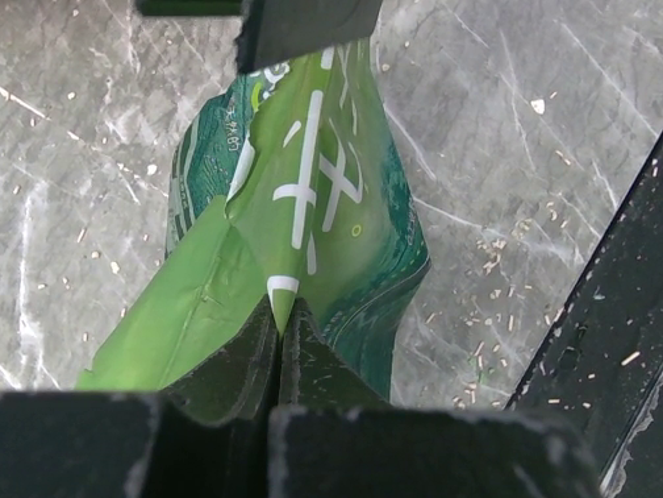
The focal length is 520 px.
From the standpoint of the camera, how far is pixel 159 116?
1.050ft

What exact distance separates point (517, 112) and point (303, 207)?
0.807 feet

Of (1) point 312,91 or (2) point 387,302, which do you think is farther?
(2) point 387,302

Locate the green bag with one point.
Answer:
(311, 216)

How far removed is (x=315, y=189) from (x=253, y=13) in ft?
0.169

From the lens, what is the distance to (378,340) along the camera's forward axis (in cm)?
21.6

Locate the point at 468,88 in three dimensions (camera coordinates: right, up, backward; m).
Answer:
(0.086, 0.100, -0.325)

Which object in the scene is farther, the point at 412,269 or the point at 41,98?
the point at 41,98

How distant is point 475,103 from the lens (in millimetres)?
324

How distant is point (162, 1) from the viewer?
8.5cm

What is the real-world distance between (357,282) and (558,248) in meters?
0.193

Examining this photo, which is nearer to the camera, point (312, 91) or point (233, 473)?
point (233, 473)

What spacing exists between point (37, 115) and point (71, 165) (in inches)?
1.65

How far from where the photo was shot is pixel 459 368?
302 millimetres

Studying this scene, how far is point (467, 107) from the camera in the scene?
0.324m

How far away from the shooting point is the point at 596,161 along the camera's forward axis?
320 mm

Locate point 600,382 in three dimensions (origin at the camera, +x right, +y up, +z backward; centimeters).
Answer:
(15.4, -7.7, -30.1)

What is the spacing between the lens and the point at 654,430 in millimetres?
295
